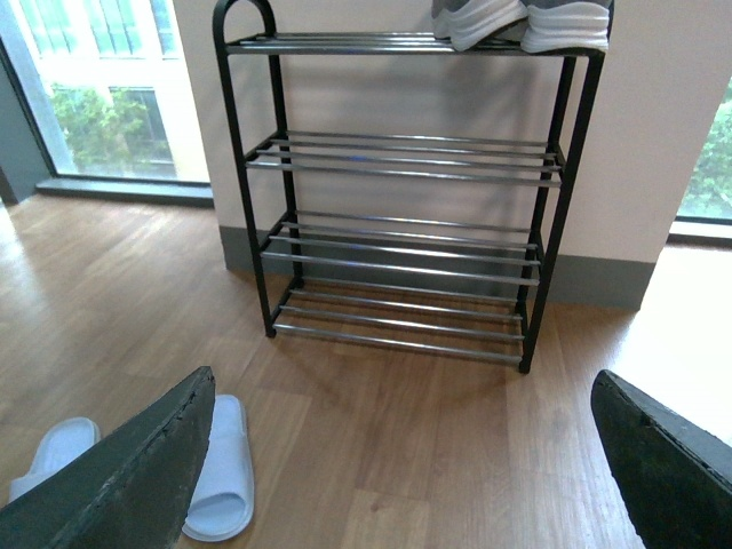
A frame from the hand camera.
<question>Need depth of the surface at <273, 77> from the camera. Roughly is fine.</question>
<answer>811 millimetres</answer>
<question>Which one is less deep in the scene, the surface at <40, 166> or the surface at <658, 390>?</question>
<answer>the surface at <658, 390></answer>
<question>how far away is the surface at <273, 77> from the surface at <329, 413>
Roughly is fine.</question>
<answer>596 millimetres</answer>
<question>Depth reading at the surface at <82, 381>? Roughly is fine.</question>
<answer>827 millimetres</answer>
<question>How far away from the viewer does the surface at <337, 148> sit? Roughly is fine.</question>
<answer>831 millimetres</answer>
<question>Find the depth of the surface at <143, 400>. Roughly is fine.</question>
<answer>784 millimetres</answer>
<question>Need depth of the surface at <329, 413> from the camera. Roughly is fine.</question>
<answer>754 millimetres</answer>
